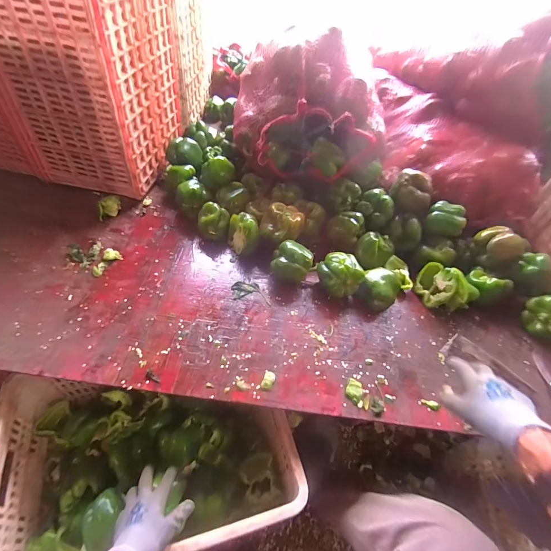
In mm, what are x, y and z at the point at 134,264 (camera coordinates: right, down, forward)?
(-327, -25, 711)

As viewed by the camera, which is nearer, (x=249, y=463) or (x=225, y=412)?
(x=249, y=463)

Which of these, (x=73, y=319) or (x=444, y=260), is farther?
(x=444, y=260)

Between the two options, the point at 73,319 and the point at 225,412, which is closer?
the point at 73,319

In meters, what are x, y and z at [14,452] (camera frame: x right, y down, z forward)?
(-0.500, 0.340, 0.571)

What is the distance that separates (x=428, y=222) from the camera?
2.577 feet

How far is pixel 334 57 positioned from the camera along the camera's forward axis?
729mm

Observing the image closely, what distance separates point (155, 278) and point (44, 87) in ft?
1.695

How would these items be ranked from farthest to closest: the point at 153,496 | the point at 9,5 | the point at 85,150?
the point at 85,150, the point at 9,5, the point at 153,496

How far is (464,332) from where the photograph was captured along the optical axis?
0.712 m

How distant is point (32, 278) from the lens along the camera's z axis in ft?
2.163

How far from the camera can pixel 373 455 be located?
0.850m

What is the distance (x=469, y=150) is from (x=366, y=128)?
13.60 inches

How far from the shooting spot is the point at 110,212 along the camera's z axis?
0.806 metres

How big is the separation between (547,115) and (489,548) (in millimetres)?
892

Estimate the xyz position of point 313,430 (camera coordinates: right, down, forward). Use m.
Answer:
(0.092, 0.393, 0.817)

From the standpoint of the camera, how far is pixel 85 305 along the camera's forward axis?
626 mm

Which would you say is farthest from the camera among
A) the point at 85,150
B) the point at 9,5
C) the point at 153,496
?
the point at 85,150

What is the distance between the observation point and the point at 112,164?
0.778 metres

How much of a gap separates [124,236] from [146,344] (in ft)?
1.047

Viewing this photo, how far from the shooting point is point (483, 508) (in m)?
0.673

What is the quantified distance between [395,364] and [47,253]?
808mm

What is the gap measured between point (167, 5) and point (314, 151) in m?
0.578
